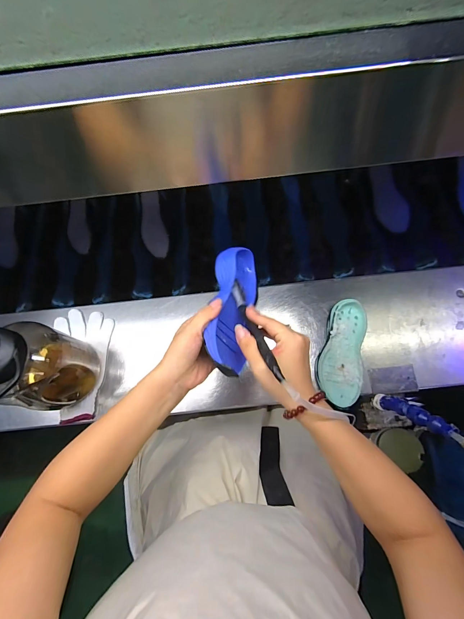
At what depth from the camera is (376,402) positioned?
0.509 m

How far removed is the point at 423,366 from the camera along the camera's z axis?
0.532 meters

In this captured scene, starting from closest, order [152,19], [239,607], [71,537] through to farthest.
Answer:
[239,607] → [152,19] → [71,537]

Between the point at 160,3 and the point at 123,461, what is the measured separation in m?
0.455

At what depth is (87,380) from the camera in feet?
1.692

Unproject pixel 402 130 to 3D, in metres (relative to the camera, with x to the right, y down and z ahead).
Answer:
(0.344, -0.362, 0.570)

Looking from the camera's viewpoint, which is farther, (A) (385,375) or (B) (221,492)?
(A) (385,375)

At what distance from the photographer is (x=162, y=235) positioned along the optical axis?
0.668 metres

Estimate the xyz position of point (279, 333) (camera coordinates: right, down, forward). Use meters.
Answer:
(0.053, 0.026, 0.315)

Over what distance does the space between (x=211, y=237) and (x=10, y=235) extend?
0.472m

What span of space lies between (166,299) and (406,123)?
1.956 feet

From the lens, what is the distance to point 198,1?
0.828 feet

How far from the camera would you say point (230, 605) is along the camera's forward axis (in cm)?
17.1

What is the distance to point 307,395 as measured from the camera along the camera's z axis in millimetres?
308

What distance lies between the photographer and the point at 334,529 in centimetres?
37.1

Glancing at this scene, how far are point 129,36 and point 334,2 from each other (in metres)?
0.178

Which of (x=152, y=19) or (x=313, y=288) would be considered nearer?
(x=152, y=19)

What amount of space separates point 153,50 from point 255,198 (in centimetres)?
47.5

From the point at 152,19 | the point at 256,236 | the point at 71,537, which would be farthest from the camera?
the point at 256,236

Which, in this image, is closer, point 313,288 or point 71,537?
point 71,537

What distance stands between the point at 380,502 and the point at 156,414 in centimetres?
25.2

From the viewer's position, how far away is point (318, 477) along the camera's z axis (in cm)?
42.2

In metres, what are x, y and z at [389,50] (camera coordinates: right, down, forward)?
(0.117, -0.193, 0.210)
